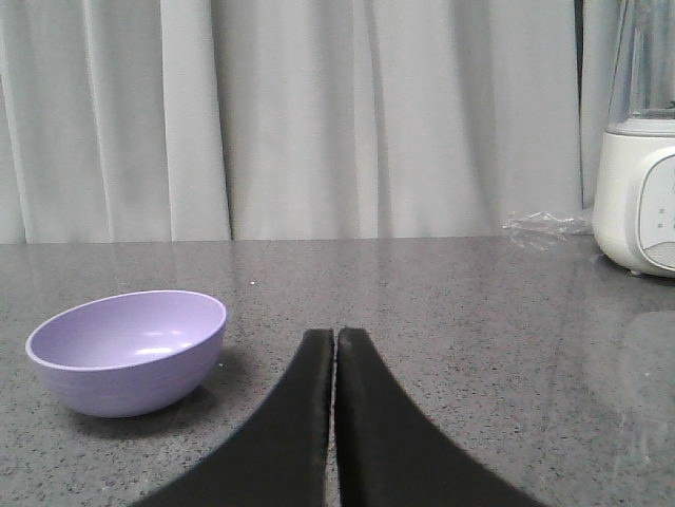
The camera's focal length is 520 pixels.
(1) At which pixel can you see the blender, and how far away, in metres?
Solution: 640,170, 0.579 metres
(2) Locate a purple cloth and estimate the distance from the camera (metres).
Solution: Not in this picture.
